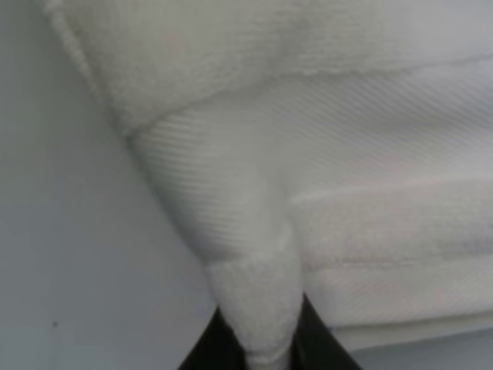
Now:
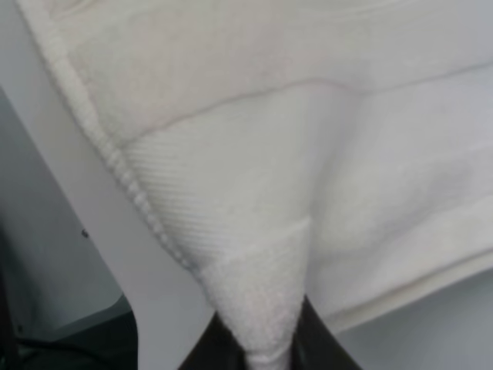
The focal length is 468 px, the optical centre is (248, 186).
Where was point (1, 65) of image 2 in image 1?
out of view
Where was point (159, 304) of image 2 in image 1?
out of view
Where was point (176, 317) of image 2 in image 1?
out of view
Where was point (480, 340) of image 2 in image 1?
out of view
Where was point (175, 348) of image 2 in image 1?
out of view
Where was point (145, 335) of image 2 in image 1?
out of view
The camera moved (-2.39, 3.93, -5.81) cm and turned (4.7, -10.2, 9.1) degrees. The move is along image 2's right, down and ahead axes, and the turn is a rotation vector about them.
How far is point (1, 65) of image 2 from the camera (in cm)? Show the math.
Match in image 1: out of view, so can't triangulate
Depth by eye ≈ 22.0 cm
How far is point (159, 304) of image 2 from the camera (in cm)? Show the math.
Match in image 1: out of view, so can't triangulate
Depth by eye ≈ 26.1 cm
